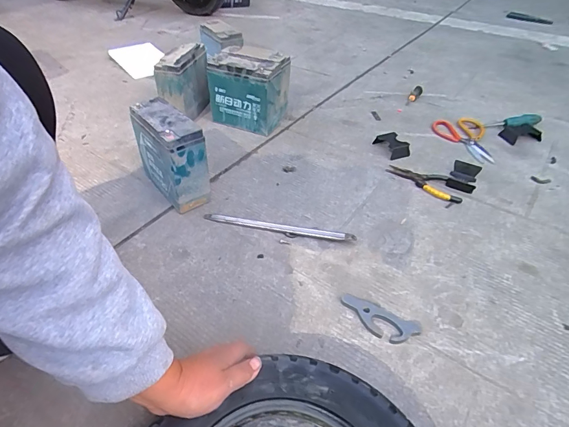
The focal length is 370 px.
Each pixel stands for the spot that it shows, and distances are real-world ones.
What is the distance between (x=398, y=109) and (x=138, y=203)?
2.587ft

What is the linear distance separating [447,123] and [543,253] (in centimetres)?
47.4

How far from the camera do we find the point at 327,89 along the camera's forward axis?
1.20 metres

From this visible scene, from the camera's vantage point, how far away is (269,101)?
2.987 ft

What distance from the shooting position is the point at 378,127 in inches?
40.32

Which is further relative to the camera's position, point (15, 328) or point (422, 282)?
point (422, 282)

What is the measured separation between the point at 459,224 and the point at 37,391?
0.76m

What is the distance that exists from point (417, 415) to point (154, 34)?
1.63m

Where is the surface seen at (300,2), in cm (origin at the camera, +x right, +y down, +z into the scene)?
(7.9, -111.3, 194.5)

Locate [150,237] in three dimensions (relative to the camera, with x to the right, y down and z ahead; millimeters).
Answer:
(-255, 44, 679)

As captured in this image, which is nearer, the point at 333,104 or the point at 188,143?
the point at 188,143

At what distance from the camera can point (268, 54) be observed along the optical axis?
3.077ft

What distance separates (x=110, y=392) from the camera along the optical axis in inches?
12.43

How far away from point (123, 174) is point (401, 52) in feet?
3.87

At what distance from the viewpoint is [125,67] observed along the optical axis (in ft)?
4.19

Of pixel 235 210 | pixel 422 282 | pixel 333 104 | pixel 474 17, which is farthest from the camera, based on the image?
pixel 474 17

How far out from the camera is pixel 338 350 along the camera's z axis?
537 mm

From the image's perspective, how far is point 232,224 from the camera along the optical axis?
0.71 meters

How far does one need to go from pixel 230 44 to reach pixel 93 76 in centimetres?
52.8

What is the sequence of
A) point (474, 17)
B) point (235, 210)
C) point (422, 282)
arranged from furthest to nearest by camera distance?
point (474, 17), point (235, 210), point (422, 282)

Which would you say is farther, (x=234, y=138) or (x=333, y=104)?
(x=333, y=104)

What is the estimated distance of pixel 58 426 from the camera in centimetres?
43.7

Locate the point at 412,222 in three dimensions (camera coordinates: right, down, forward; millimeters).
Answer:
(250, 17, 750)
